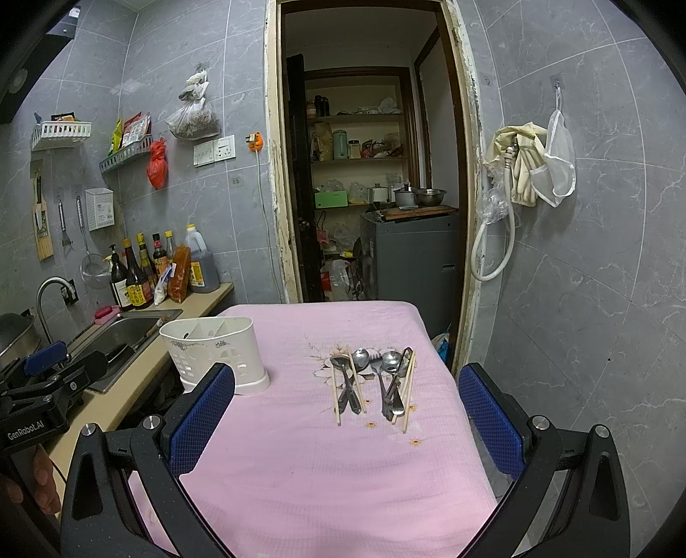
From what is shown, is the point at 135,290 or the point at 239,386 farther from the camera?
the point at 135,290

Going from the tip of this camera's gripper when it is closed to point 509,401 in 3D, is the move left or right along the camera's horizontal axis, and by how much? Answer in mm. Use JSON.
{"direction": "right", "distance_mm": 57}

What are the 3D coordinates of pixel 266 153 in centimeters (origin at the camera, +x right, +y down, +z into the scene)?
(-26.8, -47.0, 79.2)

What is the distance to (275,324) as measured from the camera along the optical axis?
0.622 metres

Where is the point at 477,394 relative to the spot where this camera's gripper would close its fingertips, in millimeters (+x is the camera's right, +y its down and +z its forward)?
(51, 5, -41)

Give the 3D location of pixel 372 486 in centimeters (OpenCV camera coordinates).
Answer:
(3.4, 23.6, 25.2)

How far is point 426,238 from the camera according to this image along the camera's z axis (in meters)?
1.287

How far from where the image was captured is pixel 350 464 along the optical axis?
0.942ft

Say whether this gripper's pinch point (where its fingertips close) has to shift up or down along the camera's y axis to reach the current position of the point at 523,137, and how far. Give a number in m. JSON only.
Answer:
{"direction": "up", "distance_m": 0.489}

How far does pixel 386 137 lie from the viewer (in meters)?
1.937

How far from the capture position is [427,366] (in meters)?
0.459

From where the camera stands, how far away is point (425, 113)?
5.266 feet

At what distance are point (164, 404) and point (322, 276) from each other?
144.7 cm

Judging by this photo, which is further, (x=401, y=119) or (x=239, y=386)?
(x=401, y=119)

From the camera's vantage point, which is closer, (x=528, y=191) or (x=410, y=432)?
(x=410, y=432)

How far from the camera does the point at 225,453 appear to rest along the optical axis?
11.83 inches

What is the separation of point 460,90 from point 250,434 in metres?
1.208

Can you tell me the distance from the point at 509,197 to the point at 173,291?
1181 mm

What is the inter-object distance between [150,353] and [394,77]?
2395mm

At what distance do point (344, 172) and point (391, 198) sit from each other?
1.493 ft

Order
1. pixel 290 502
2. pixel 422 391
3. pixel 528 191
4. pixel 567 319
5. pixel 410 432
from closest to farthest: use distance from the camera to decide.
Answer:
pixel 290 502
pixel 410 432
pixel 422 391
pixel 567 319
pixel 528 191

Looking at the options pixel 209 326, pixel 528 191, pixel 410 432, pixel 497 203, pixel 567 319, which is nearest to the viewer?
pixel 410 432

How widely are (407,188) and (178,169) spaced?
1196 millimetres

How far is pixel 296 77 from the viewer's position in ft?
4.352

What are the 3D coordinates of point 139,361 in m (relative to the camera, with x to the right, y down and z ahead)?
(-0.505, 0.175, 0.488)

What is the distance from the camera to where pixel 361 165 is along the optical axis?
2057 millimetres

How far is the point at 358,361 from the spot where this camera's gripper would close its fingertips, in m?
0.376
